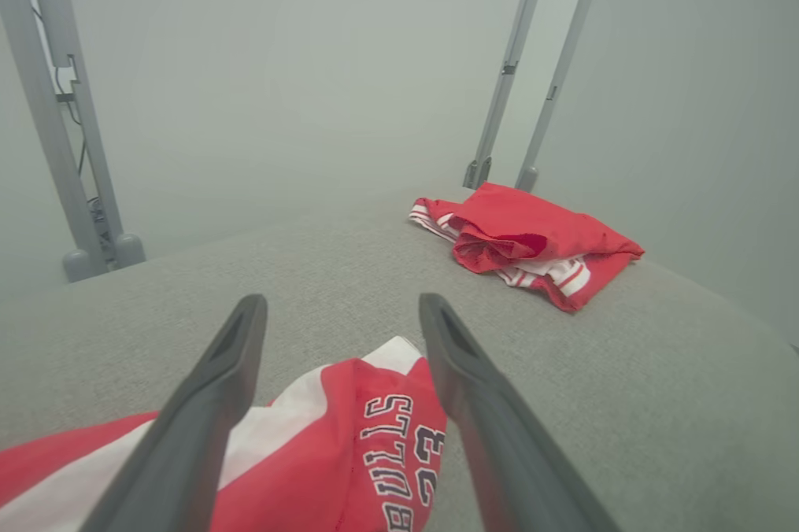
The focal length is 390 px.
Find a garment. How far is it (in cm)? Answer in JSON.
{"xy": [555, 253], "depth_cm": 33.7}
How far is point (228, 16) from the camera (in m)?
0.551
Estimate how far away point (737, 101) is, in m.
0.690
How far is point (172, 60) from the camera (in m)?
0.535
